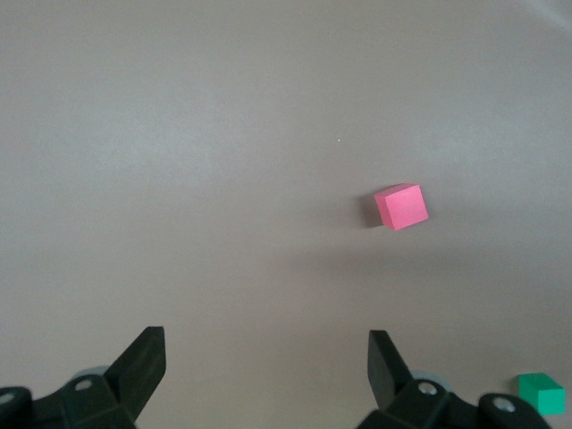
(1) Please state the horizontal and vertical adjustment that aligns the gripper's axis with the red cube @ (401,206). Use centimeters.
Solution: Right by 19.3 centimeters / up by 4.7 centimeters
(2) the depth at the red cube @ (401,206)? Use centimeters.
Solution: Approx. 56.1 centimeters
